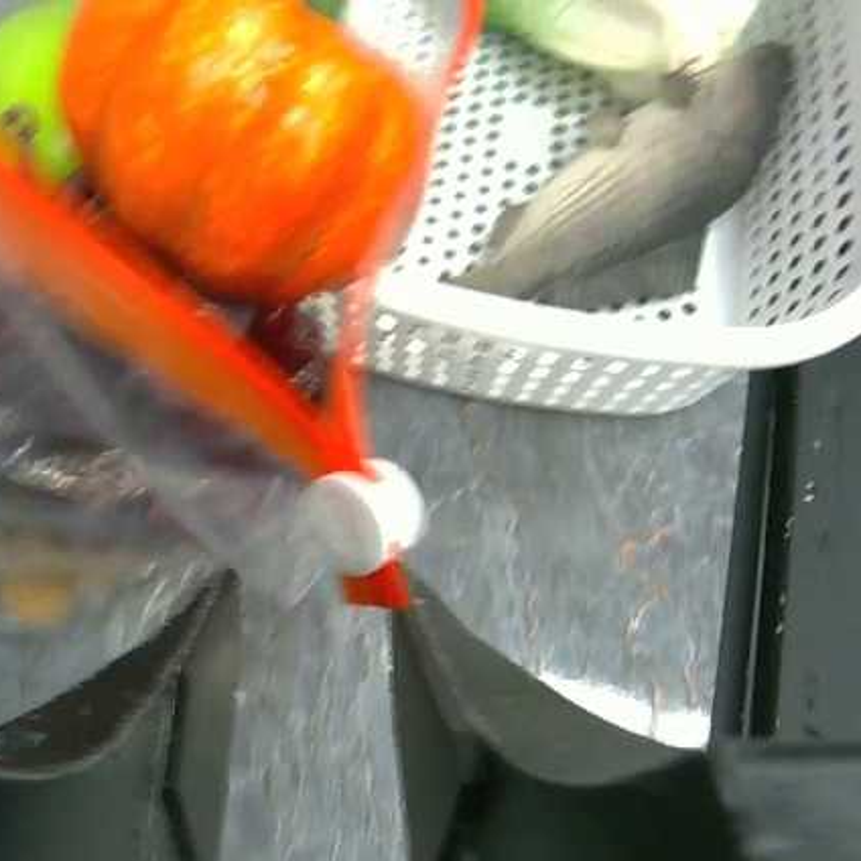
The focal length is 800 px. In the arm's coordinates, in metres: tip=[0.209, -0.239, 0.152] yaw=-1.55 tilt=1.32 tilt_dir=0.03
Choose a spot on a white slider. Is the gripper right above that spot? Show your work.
White slider: pixel (356, 520)
Spot straight below the gripper: (314, 590)
Error right in the picture ≈ 0.008 m
Error up in the picture ≈ -0.002 m
Picture right, in the arm's axes = (cos(yaw), sin(yaw)) = (cos(-1.55), sin(-1.55)) = (0.021, -1.000)
Picture up, in the arm's axes = (-sin(yaw), cos(yaw)) = (1.000, 0.021)
Move = error right * picture right + error up * picture up = 0.008 * (0.021, -1.000) + (-0.002) * (1.000, 0.021) = (-0.002, -0.008) m
Target = tip + move = (0.209, -0.239) + (-0.002, -0.008) = (0.207, -0.247) m
Length of the move = sqrt((-0.002)^2 + (-0.008)^2) = 0.008 m
Lined up (within 0.02 m)? 0.008 < 0.02, so yes
